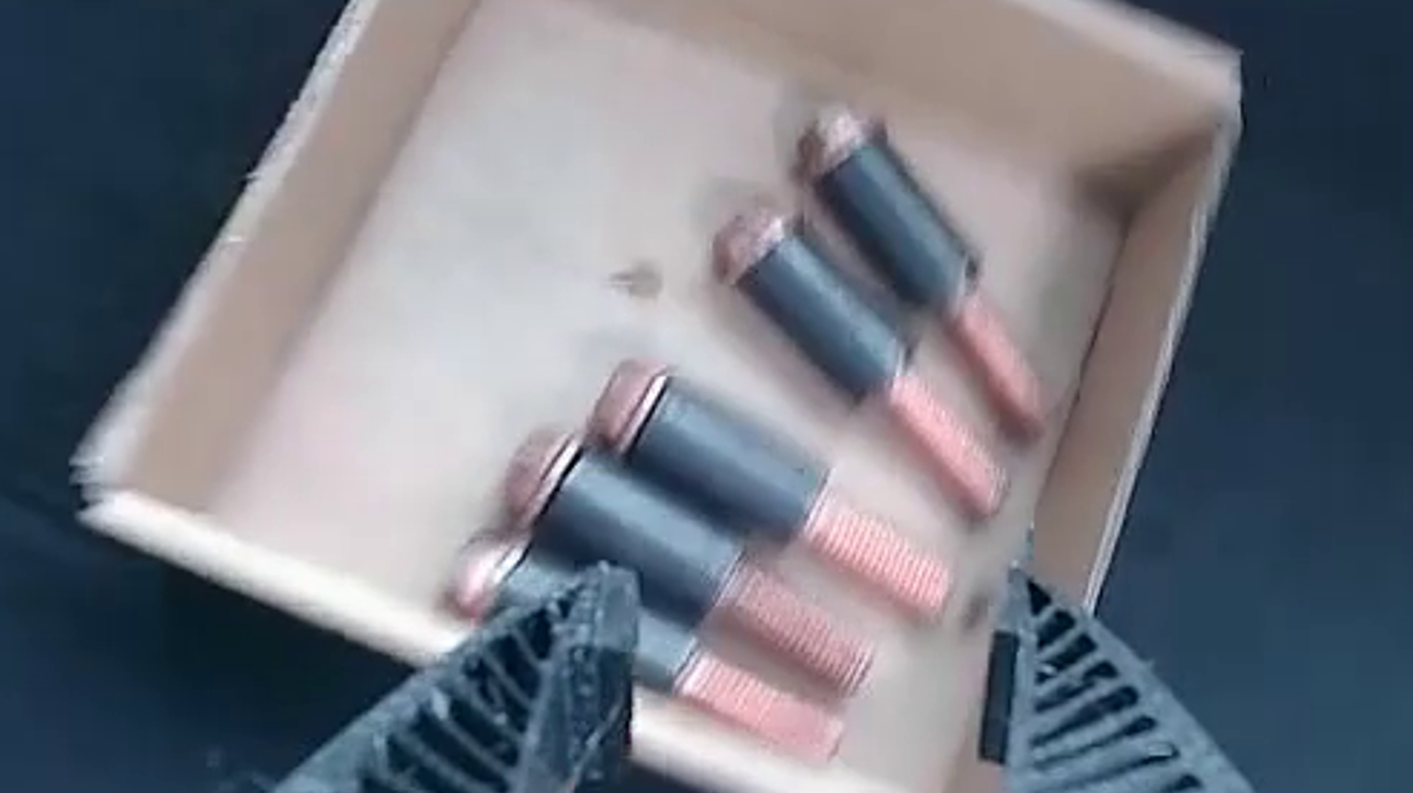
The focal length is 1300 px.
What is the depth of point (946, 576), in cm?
26.9
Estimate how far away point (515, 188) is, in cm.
28.7
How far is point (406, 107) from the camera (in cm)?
28.2
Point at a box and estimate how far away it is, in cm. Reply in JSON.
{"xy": [593, 18], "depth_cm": 30.1}
